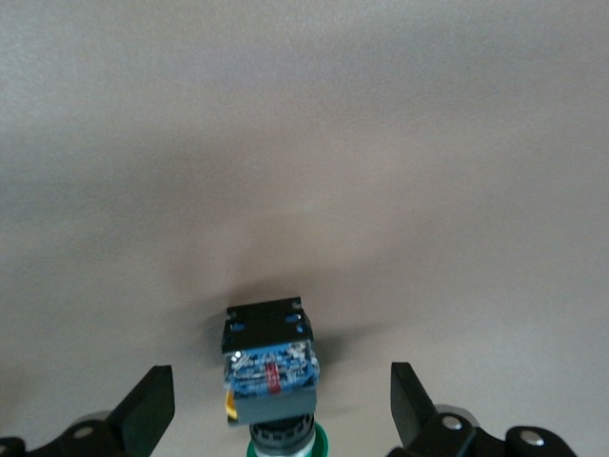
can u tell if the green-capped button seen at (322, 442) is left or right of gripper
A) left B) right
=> B
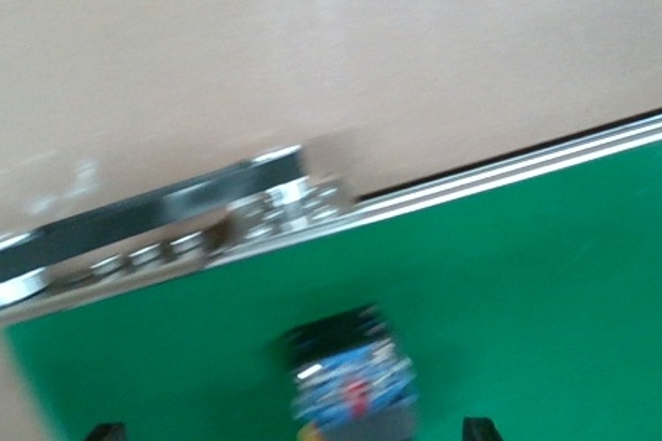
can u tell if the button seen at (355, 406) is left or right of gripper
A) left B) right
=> B
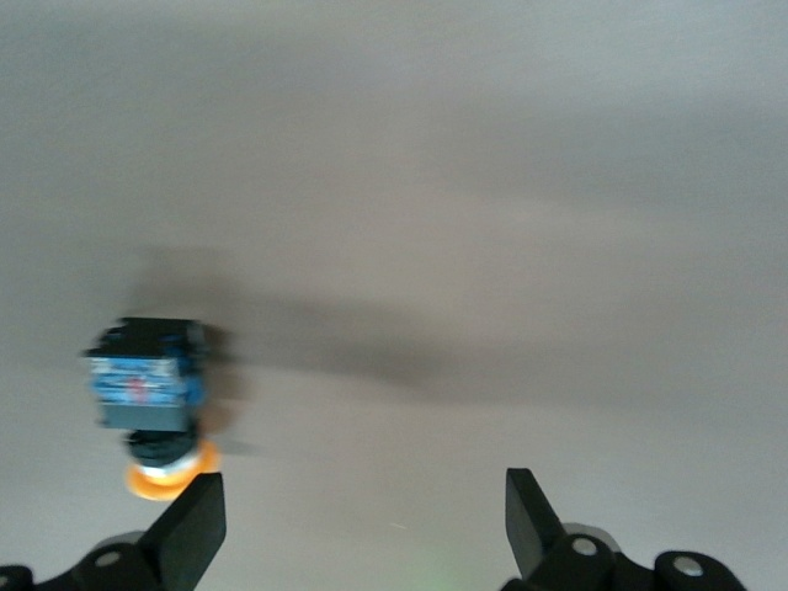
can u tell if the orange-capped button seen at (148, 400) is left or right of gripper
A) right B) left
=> B
